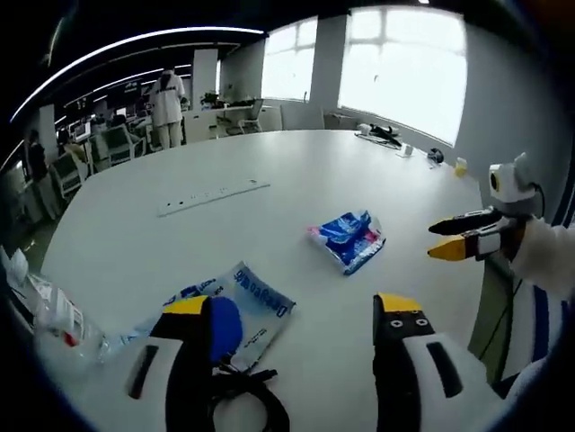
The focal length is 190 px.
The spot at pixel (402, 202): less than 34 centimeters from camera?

no

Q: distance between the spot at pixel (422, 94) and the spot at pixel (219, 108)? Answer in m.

The distance from the spot at pixel (422, 94) to the spot at pixel (219, 108) is 3.169 meters.

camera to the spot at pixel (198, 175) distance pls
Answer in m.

Along the camera's viewing axis, the spot at pixel (198, 175) is 0.513 meters out.

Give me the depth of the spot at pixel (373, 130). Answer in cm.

In this image, the depth of the spot at pixel (373, 130) is roughly 142.5 centimeters.

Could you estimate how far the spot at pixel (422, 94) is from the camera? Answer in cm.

The range from the camera to the spot at pixel (422, 94) is 150.0 centimeters.

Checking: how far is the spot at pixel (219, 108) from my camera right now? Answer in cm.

From where the picture was taken, the spot at pixel (219, 108) is about 282.6 centimeters away.

